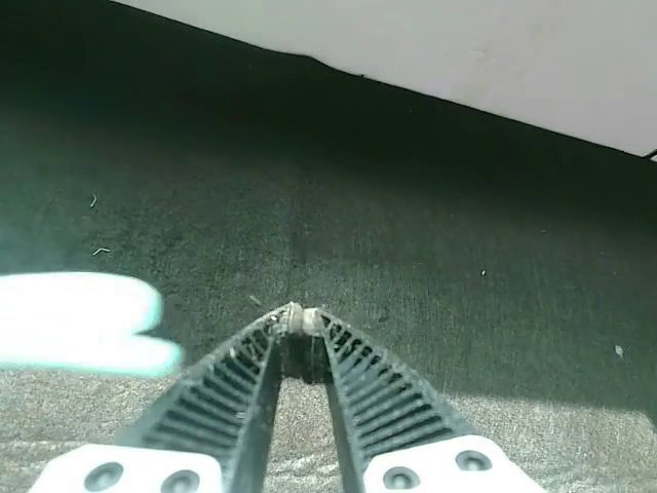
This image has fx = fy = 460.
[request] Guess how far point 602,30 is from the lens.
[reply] 0.319m
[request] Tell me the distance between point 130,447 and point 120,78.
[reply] 0.301m
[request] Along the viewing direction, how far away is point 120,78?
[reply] 0.315m
